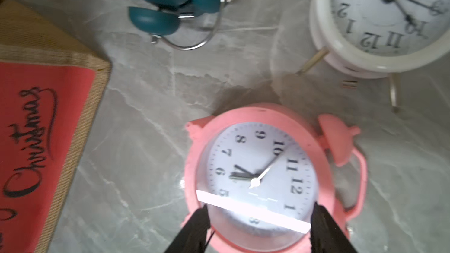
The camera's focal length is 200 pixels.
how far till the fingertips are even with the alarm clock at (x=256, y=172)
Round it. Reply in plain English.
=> Approximately 2 inches.
